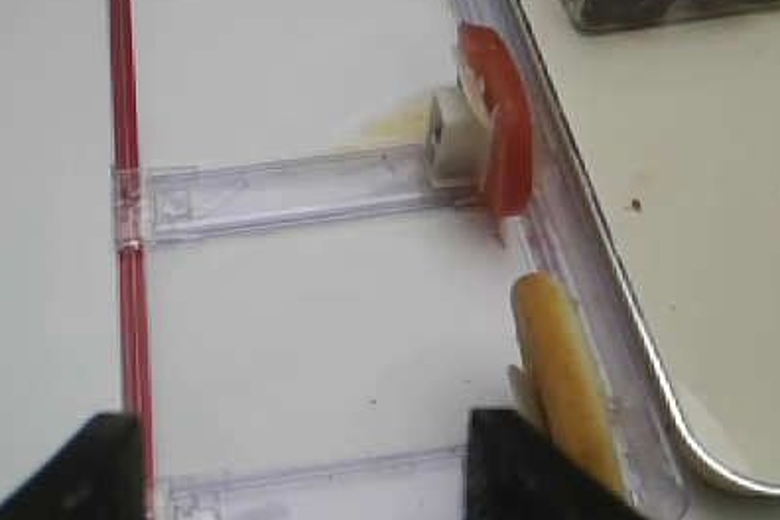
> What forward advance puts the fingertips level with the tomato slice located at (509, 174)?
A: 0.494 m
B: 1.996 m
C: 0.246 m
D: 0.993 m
C
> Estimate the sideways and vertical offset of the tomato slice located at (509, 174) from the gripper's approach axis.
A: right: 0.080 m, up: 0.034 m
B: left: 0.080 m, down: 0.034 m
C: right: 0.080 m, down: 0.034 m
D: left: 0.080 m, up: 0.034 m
C
